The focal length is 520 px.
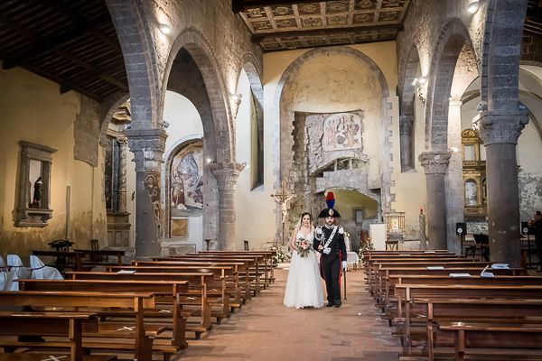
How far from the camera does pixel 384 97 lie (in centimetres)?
2073

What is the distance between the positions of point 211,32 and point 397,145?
29.8 feet

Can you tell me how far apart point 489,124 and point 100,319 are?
7271 mm

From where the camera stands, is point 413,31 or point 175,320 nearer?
point 175,320

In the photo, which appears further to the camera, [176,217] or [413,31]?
[176,217]

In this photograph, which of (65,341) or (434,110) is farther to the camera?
(434,110)

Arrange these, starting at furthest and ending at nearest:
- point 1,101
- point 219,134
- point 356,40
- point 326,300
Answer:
point 356,40
point 219,134
point 1,101
point 326,300

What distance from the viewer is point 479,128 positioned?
9.66m

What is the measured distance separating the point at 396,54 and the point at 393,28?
159 cm

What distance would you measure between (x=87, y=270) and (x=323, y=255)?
6.38 m

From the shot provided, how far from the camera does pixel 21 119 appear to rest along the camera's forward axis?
14.9 meters

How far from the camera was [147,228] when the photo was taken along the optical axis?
1074 cm

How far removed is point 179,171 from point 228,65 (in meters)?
9.27

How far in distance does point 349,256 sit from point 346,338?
29.6 ft

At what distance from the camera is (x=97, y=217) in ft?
62.4

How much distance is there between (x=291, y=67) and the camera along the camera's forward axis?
21.3m

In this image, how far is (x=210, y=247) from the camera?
17.7 metres

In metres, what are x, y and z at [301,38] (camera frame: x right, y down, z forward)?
(1.18, -5.54, 20.33)

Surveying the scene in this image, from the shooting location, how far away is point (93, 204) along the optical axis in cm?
1878

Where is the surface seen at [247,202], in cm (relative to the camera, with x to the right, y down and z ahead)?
(-93, 89, 2102)

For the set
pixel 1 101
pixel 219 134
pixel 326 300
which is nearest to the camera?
pixel 326 300

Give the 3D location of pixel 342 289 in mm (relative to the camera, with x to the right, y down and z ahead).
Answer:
(1614, 2446, 11742)

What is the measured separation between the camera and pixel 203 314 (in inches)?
273
